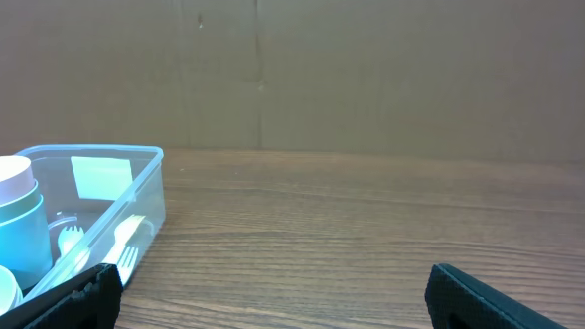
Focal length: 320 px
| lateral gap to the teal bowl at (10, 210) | Left: 9 in |
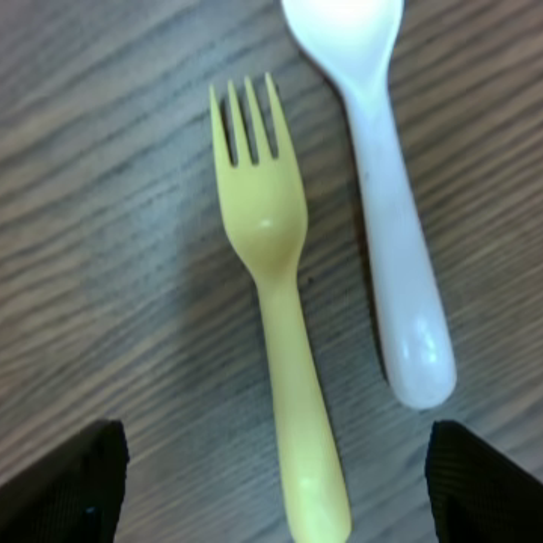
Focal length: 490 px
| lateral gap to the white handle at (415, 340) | Right: 2 in |
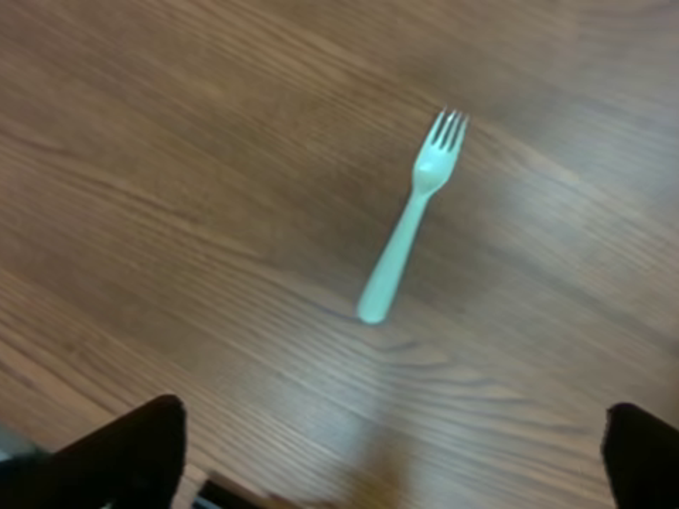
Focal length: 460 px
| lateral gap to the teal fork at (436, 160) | Right: 1 in |
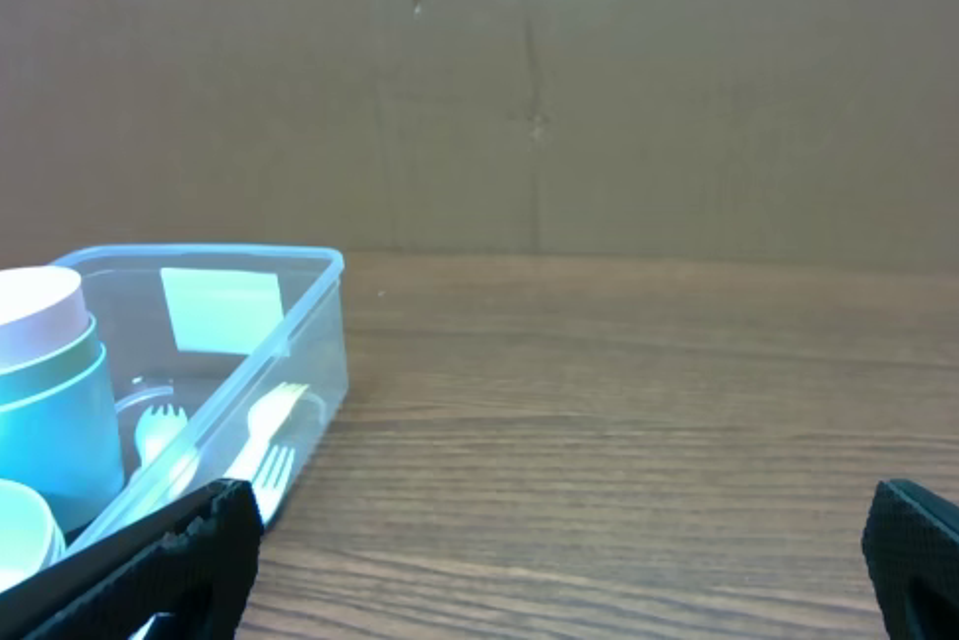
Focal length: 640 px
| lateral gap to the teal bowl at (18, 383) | Left: 9 in |
